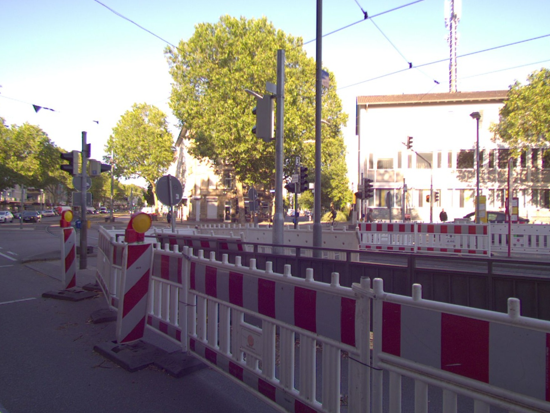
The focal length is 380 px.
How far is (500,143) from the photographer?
35.7 meters

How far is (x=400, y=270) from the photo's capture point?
31.9 ft

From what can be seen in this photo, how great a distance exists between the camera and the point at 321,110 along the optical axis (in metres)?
4.81

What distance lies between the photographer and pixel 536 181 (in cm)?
3511

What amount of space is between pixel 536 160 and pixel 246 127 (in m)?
27.3

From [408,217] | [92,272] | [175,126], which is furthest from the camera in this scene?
[175,126]

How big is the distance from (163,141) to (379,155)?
34.4 meters

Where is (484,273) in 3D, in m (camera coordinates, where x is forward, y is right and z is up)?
(9.31, 5.18, -1.61)

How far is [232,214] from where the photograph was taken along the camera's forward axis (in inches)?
2109

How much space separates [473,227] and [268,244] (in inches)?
311

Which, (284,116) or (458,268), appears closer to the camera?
(284,116)

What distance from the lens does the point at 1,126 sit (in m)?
66.7

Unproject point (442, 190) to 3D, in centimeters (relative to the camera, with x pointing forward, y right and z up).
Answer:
(3695, 1639, 149)

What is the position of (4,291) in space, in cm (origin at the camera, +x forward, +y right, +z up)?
(708, -501, -152)

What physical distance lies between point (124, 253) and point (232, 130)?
1230 inches

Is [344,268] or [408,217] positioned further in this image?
[408,217]

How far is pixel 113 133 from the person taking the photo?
203 feet

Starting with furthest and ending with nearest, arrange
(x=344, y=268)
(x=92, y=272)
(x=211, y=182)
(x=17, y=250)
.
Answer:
(x=211, y=182)
(x=17, y=250)
(x=344, y=268)
(x=92, y=272)

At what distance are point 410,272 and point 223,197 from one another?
149 ft

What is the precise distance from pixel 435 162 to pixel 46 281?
36.0 meters

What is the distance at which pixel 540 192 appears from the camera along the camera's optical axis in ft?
116

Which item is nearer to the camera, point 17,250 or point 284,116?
point 284,116

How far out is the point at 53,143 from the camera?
238 feet
